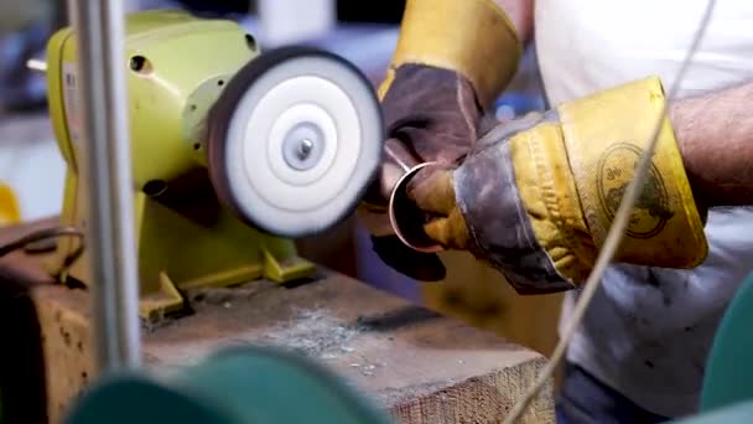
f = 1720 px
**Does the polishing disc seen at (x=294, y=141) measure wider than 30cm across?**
no

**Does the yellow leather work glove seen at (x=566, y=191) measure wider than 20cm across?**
no

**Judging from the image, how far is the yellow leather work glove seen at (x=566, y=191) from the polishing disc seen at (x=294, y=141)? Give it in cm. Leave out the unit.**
24

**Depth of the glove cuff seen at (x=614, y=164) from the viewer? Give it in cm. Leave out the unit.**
127

